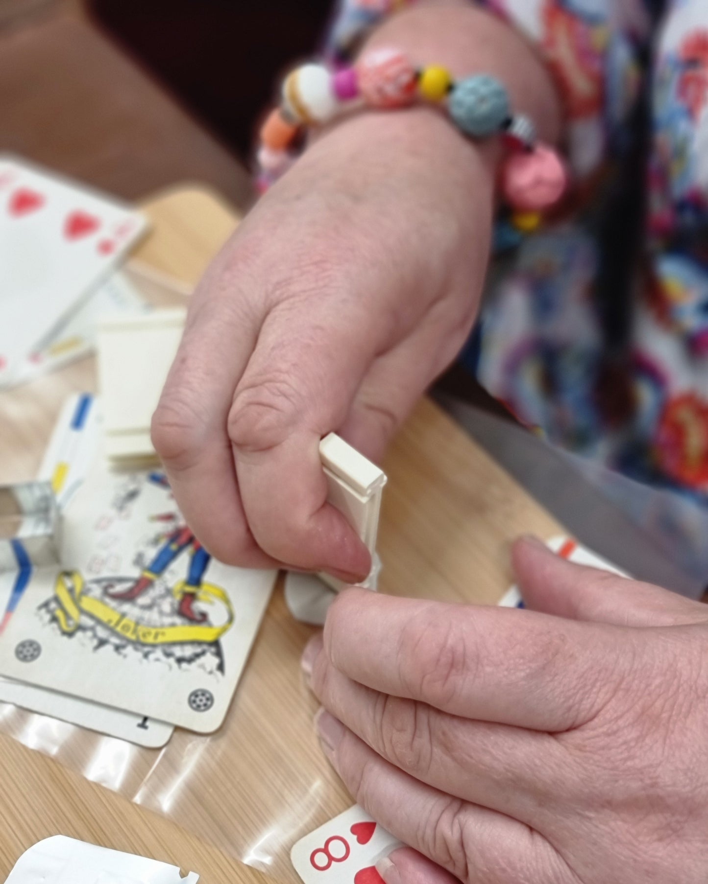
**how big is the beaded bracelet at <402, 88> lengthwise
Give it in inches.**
roughly 2.7in

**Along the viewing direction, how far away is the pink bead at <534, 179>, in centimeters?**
roughly 31.0cm

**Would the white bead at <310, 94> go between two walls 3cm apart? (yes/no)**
yes

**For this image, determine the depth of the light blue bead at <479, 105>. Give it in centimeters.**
roughly 29.6cm

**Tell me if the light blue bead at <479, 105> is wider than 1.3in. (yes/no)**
no

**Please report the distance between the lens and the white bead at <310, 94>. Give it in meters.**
roughly 0.302m

